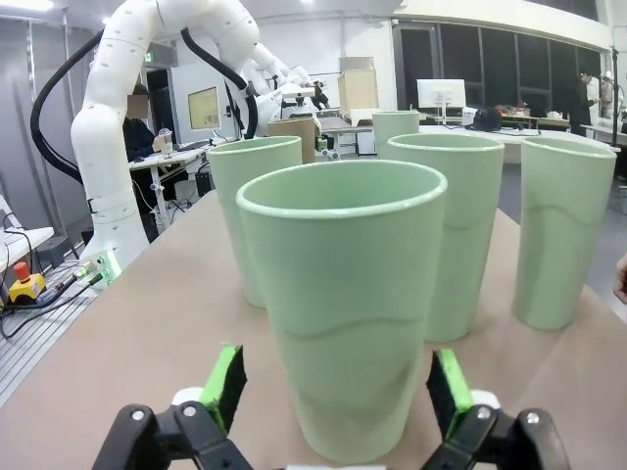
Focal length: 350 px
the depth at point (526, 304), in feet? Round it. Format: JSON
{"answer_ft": 1}

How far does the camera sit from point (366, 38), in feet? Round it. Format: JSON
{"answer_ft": 16}

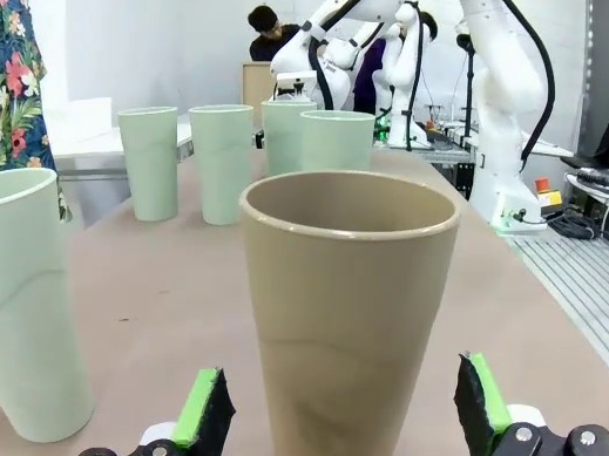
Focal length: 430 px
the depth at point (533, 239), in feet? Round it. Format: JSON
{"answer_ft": 3}

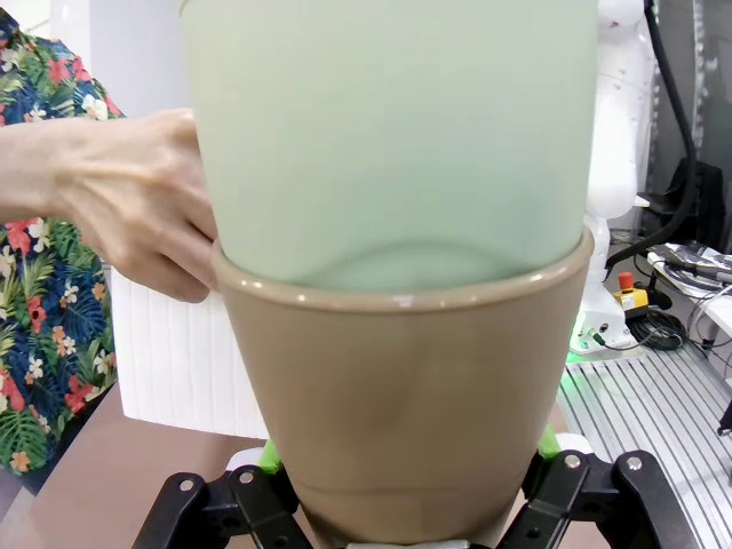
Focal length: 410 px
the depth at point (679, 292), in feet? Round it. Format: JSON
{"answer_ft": 3}

